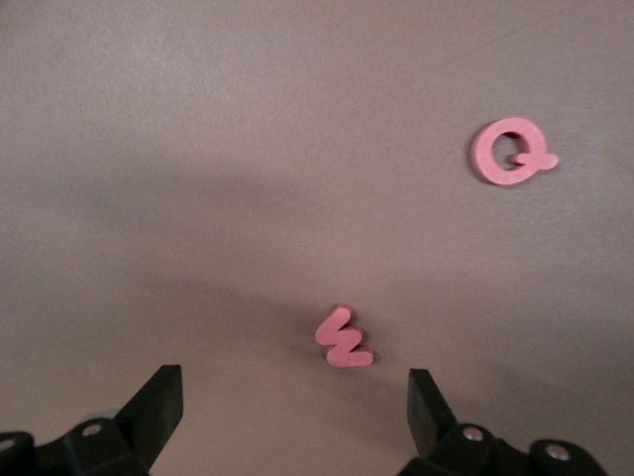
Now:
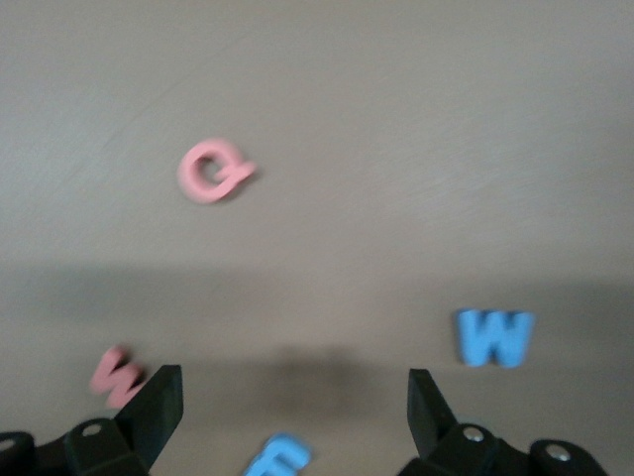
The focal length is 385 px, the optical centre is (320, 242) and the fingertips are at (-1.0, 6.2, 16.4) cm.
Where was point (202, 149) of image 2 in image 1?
[512, 125]
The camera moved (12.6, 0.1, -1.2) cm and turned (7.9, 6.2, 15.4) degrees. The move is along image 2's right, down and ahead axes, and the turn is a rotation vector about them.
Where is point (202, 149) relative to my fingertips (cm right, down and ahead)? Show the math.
Match in image 1: (512, 125)
Lens distortion: small
Without the rotation = (512, 125) rotated by (-7.9, -6.2, -15.4) degrees = (429, 147)
Disparity in x = 429 − 202 = 227 px
Pixels from centre = 429 − 320 = 109 px
Depth = (focal length × move right − pixels from centre × move ahead) / disparity = (385 × 12.6 − 109 × (-1.2)) / 227 = (4851 − (-130.8)) / 227 = 4981.8 / 227 = 21.9 cm
Right of the camera = (x − centre x) × depth / focal length = (202 − 320) × 21.9 / 385 = -6.7 cm
Down from the camera = (y − centre y) × depth / focal length = (149 − 242) × 21.9 / 385 = -5.3 cm
From the fingertips = (right, down, depth) − fingertips = (-6.7, -5.3, 21.9) − (-1.0, 6.2, 16.4) = (-5.7, -11.5, 5.5) cm
Would the fingertips close on that exact spot? no
